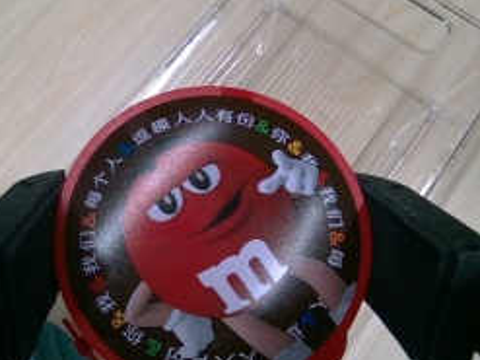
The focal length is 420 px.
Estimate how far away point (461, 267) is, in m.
0.070
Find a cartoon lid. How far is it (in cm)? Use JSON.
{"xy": [214, 226], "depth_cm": 8.7}
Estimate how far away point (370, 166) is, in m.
0.305
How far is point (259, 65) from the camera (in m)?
0.323
